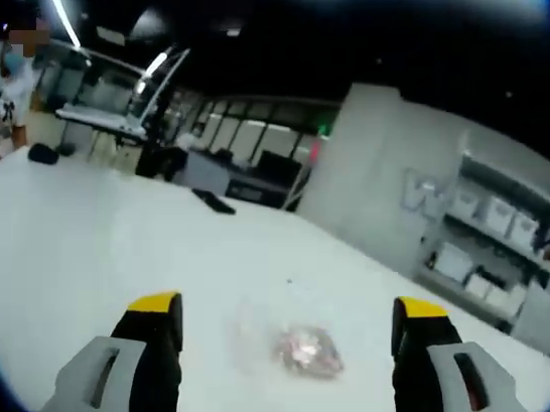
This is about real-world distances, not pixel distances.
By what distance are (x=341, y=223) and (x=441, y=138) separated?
1.72 meters

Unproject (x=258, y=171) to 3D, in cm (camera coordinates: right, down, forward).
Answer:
(-22.1, -45.5, 282.0)

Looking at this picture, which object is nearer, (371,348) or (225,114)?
(371,348)

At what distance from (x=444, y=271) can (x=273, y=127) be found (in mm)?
3827

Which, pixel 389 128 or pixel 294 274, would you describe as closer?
pixel 294 274

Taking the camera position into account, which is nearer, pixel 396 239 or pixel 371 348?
pixel 371 348

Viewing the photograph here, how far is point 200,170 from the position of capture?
2.40 meters

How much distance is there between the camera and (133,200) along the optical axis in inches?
14.93

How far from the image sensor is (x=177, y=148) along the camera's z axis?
2.75m

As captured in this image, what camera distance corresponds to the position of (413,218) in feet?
6.89

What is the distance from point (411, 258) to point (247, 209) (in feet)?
7.11

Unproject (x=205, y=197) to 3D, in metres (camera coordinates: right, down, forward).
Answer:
(-0.211, -0.024, 0.630)

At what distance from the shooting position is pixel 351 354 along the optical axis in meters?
0.22

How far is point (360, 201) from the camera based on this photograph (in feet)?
8.09

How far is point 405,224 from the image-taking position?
2147 millimetres

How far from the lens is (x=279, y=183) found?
108.07 inches

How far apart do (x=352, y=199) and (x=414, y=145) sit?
1086 mm

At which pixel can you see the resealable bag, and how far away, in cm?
(307, 351), 20.7 cm
